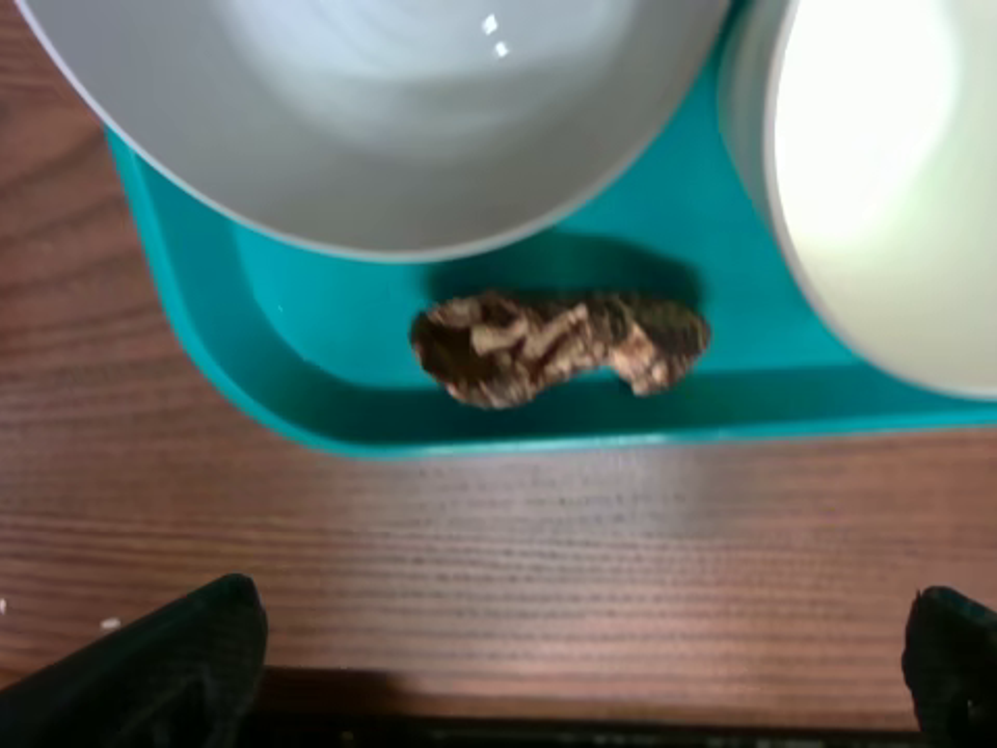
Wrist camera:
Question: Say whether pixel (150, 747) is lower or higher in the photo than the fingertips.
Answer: Lower.

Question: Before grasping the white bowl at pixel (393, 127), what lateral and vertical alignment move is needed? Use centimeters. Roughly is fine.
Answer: Left: 4 cm; up: 6 cm.

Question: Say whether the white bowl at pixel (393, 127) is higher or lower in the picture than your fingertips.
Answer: Higher.

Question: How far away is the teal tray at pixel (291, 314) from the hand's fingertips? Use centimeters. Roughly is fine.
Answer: About 12 cm.

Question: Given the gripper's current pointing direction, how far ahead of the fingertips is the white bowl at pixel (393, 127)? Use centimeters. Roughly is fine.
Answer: About 9 cm.

